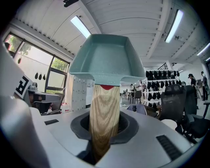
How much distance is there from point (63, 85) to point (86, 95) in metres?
1.327

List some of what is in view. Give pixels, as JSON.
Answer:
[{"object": "pan", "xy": [105, 59]}]

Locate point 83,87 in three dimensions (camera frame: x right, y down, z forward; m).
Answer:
(-1.151, 0.260, 2.491)

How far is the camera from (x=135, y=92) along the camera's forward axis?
248.6 cm

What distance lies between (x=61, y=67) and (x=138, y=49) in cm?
389.9

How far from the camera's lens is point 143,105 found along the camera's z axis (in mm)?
788

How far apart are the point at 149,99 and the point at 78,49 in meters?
3.617

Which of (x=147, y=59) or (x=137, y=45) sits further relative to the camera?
(x=147, y=59)

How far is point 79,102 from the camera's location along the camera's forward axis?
2144 millimetres

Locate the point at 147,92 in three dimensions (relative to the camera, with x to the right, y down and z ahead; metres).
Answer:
(1.565, 0.355, 1.517)

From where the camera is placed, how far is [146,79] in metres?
1.603

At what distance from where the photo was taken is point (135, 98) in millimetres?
2479

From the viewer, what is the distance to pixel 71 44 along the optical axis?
5.079ft

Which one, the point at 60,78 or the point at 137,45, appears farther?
the point at 60,78

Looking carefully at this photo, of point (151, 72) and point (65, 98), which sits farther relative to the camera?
point (65, 98)

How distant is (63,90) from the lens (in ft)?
6.707

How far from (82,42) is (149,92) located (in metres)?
3.221
